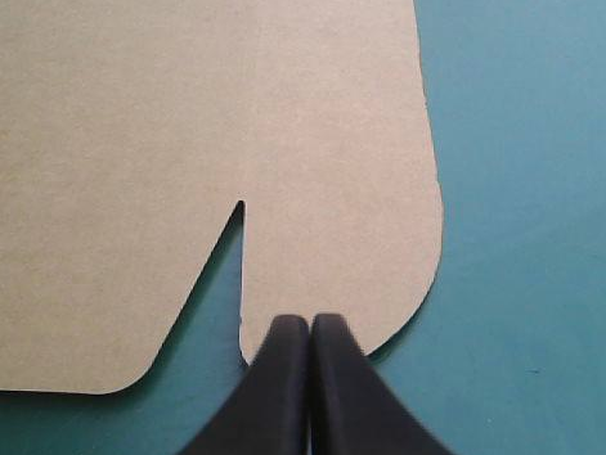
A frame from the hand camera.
Please report the distance between the lens and pixel (456,157). Reply in plain English. The camera is 339 millimeters from pixel (456,157).
Is pixel (375,4) more than 200 millimeters from where the picture was taken? Write 1 for yes and 0 for no. 1
what is the distance from camera to pixel (571,39) minus the distance to pixel (188,126)
Reply in plain English. by 64 millimeters
Of pixel (252,444) and pixel (604,86), which one is farther from the camera? Reply in plain English. It would be pixel (604,86).
Estimate the true distance between pixel (375,4) and pixel (252,444). Reply in plain English. Close to 384 millimeters.
Depth reading at pixel (409,94)? Reply in plain English. 366 millimeters or so.
